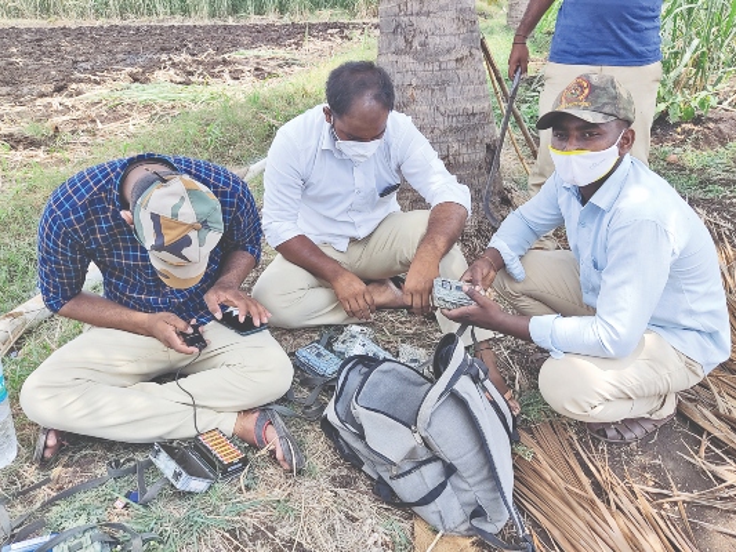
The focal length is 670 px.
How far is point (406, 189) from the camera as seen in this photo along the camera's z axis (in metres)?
4.34

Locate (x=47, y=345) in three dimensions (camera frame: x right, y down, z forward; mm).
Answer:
(-1698, 370, 3535)

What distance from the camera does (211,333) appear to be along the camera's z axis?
303cm

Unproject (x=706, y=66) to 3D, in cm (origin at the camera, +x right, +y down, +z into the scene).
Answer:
(311, -192, 614)

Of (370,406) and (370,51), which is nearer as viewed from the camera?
(370,406)

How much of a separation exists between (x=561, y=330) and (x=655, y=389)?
476 mm

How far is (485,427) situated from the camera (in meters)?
2.35

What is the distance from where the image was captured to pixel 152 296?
2.92 m

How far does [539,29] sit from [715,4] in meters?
6.03

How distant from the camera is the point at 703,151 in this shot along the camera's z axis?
18.8ft

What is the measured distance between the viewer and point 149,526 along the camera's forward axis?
2386 millimetres

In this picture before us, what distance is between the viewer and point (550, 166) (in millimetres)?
4197

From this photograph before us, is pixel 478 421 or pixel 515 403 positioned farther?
pixel 515 403

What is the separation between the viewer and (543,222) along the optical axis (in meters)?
3.13

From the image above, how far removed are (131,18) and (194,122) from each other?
12.6m

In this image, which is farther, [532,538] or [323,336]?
[323,336]

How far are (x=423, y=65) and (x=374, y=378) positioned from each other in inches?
83.8

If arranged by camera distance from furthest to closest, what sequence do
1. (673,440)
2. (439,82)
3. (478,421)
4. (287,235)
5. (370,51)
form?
(370,51) → (439,82) → (287,235) → (673,440) → (478,421)

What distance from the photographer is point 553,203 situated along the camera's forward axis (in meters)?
3.07

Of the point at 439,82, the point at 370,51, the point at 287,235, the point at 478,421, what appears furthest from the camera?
the point at 370,51

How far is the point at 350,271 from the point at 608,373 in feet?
5.03

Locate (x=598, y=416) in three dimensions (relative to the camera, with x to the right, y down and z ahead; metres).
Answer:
(0.91, 0.56, 2.65)

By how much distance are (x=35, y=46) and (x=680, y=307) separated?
39.9ft
